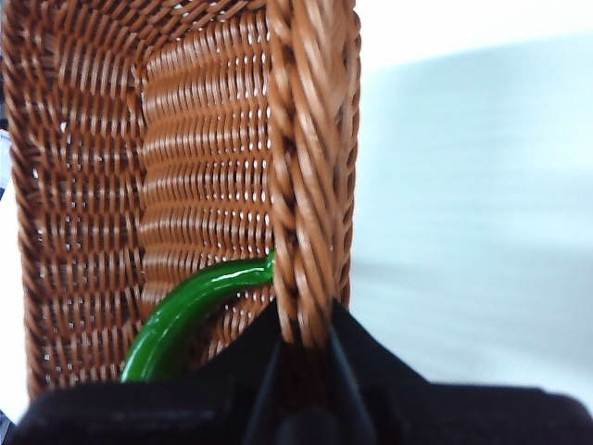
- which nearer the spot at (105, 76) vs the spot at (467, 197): The spot at (105, 76).
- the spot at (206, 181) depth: 21.1 cm.
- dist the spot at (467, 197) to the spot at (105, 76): 25.5 cm.
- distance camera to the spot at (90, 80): 23.1 cm.
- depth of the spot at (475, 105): 33.5 cm.
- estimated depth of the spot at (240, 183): 19.7 cm.
